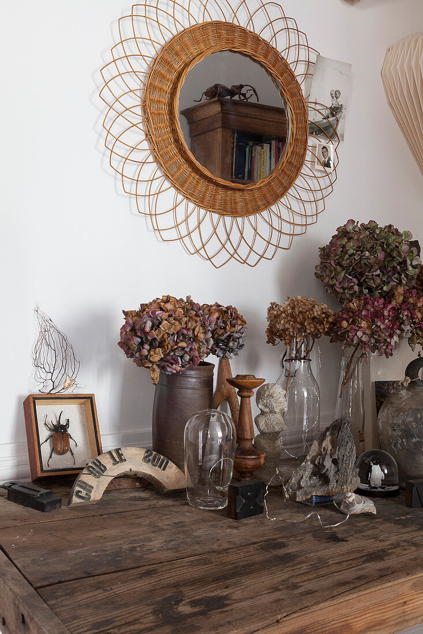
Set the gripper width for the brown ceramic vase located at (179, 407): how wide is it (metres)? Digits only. 0.10
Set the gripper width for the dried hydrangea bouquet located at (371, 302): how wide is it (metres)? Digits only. 0.21
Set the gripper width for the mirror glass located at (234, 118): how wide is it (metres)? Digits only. 0.29
